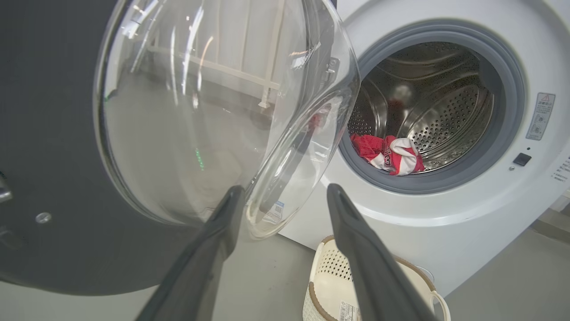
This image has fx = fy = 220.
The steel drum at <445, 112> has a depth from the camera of 683 mm.
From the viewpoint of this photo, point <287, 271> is 608 mm away.
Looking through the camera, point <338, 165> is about 523 mm away.
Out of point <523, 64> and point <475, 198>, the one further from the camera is point <475, 198>.
